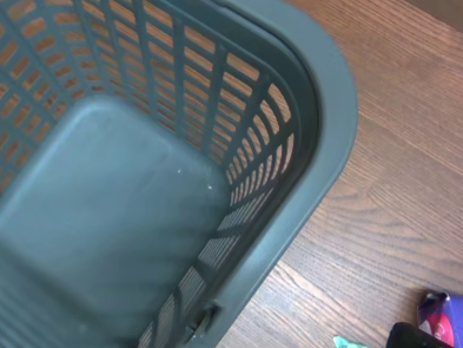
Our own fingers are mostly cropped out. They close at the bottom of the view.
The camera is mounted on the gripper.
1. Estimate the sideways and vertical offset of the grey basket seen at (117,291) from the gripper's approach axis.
It's 7.3 centimeters to the left and 22.2 centimeters down in the gripper's frame.
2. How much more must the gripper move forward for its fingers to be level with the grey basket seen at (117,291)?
Around 30.1 centimeters forward.
